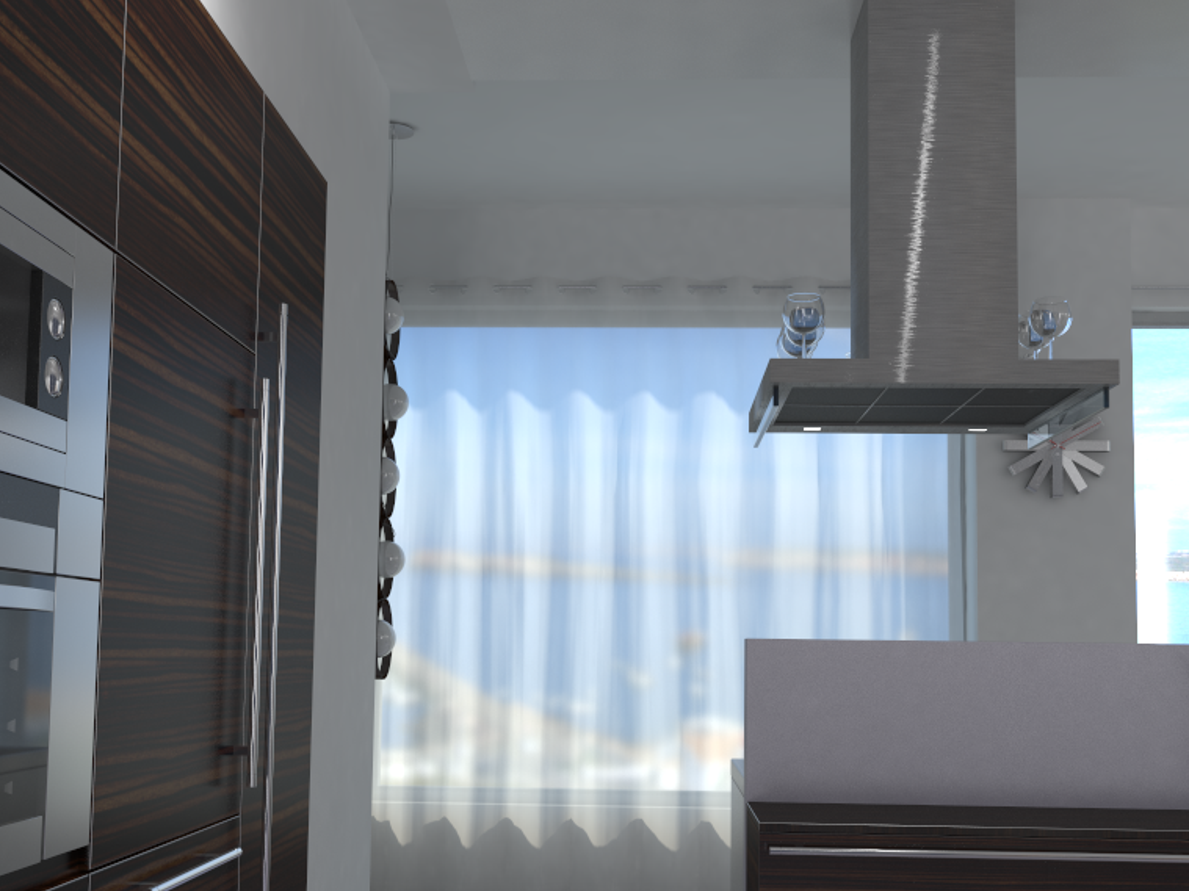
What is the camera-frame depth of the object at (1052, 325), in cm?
413.7
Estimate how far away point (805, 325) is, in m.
4.069
